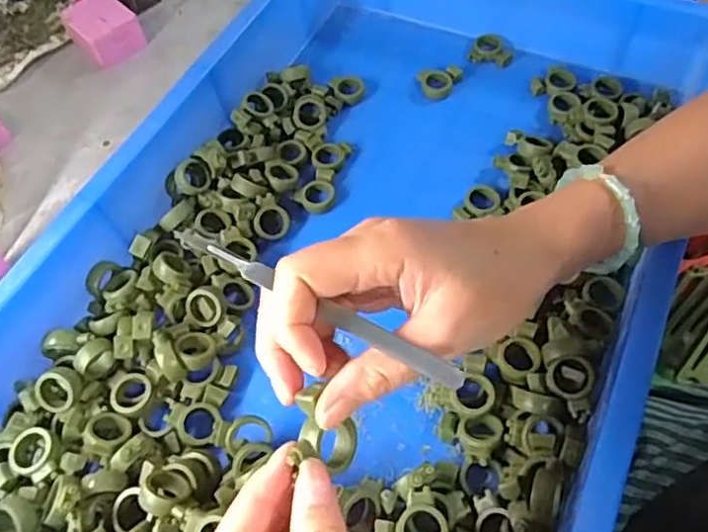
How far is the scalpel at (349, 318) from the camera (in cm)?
26.7
